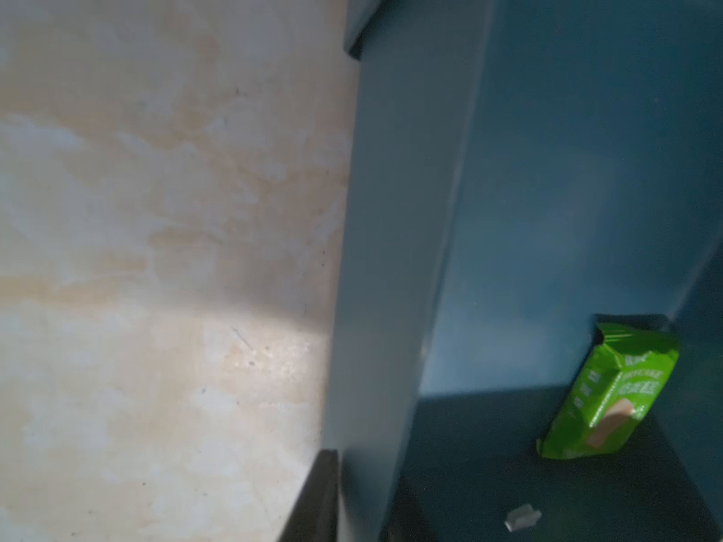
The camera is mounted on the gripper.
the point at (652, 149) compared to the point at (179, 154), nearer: point at (179, 154)
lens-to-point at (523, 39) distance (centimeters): 9.4
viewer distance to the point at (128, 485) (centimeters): 12.1
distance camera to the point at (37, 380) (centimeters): 9.5
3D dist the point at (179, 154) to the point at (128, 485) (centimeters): 13.2
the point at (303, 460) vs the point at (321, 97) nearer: point at (321, 97)
